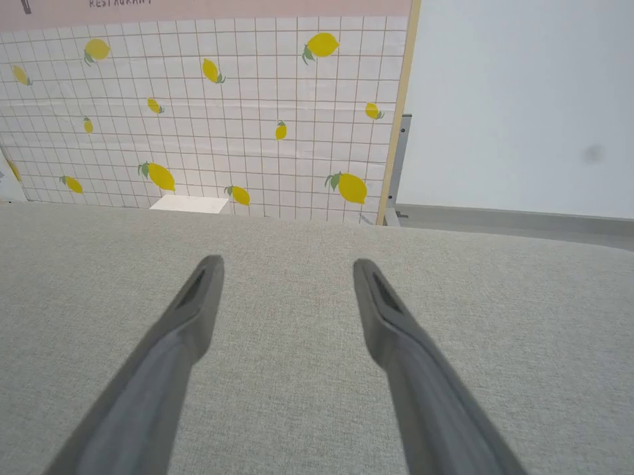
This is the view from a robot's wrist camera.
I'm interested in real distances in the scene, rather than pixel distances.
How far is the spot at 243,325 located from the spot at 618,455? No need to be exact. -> 0.26 metres
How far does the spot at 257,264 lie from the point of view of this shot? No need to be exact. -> The camera is 0.34 metres from the spot at 257,264.
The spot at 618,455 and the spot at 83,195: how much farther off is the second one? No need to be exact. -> 0.72 metres farther.
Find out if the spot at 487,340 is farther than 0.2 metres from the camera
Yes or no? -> yes
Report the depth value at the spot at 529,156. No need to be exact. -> That's 0.91 metres.
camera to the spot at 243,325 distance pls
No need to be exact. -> 0.27 metres, roughly.
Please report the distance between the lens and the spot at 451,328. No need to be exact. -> The depth is 0.29 metres.
